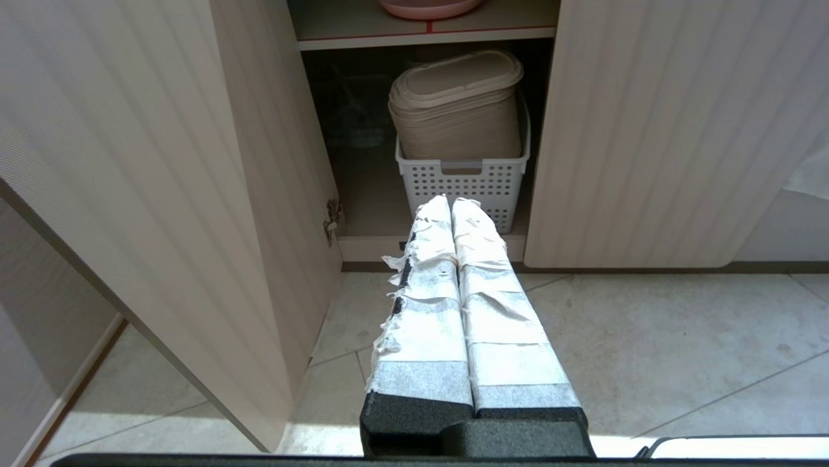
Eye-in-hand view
- The beige bin — how wide is it in reality?
- About 23.2 centimetres.
